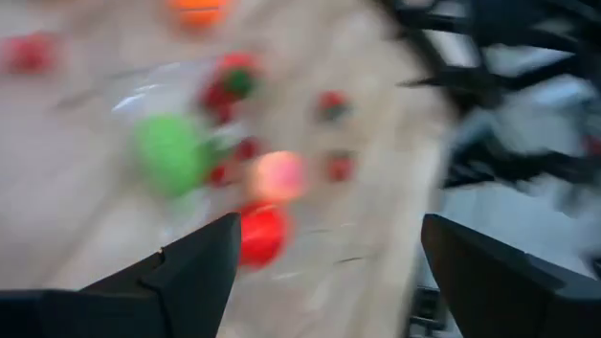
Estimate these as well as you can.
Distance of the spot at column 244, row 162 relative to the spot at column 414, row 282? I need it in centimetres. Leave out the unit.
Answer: 31.7
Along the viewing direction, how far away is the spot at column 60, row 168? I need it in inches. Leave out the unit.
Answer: 9.2
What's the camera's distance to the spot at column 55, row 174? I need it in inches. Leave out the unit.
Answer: 9.1
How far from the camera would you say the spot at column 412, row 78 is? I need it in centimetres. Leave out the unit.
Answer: 58.0
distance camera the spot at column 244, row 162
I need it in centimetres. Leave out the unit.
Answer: 32.6
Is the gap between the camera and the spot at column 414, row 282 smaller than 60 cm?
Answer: yes
